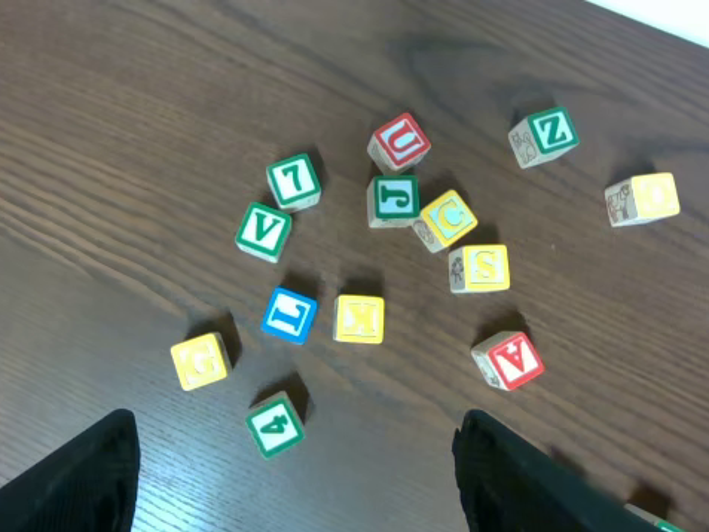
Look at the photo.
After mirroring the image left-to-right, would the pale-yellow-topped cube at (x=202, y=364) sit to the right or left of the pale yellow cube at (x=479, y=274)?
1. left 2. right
2
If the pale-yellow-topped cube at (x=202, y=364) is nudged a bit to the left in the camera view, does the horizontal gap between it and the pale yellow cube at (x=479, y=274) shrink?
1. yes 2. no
2
